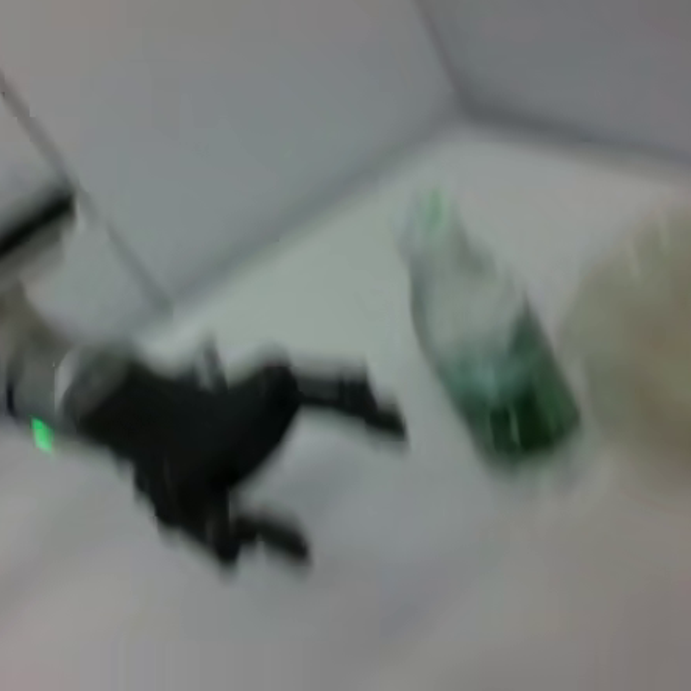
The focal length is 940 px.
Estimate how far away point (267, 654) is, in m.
0.502
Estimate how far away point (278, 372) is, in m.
0.455
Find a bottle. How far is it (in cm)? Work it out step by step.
Location: (482, 339)
Opposite edges: (426, 355), (529, 305)
Apparent span = sqrt((529 - 426)^2 + (355 - 305)^2) = 114 px
Physical span ≈ 5.4 cm
Depth = focal length * physical span / apparent span = 940 * 5.4 / 114 = 44.5 cm
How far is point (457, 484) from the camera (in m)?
0.535
